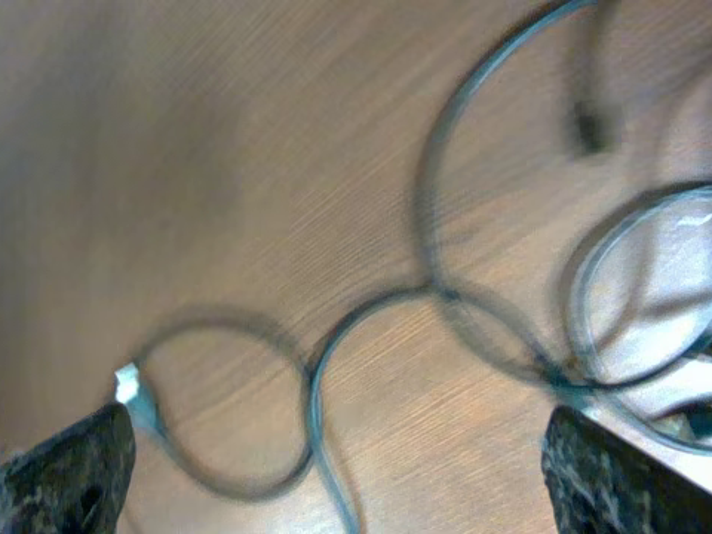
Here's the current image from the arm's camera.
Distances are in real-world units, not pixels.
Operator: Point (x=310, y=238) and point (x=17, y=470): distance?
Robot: The distance from point (x=310, y=238) to point (x=17, y=470) is 246 millimeters.
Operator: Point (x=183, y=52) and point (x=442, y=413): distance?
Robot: The distance from point (x=183, y=52) to point (x=442, y=413) is 286 millimeters.
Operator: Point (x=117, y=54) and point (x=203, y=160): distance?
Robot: The distance from point (x=117, y=54) to point (x=203, y=160) is 96 millimeters.
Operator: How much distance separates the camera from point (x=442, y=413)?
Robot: From where the picture was taken, point (x=442, y=413) is about 305 millimeters away.
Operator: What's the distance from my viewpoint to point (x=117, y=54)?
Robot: Seen from the camera, point (x=117, y=54) lies at a depth of 318 millimeters.
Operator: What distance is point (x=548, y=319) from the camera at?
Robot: The camera is separated from point (x=548, y=319) by 283 millimeters.
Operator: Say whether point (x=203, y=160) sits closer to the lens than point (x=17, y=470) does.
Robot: no
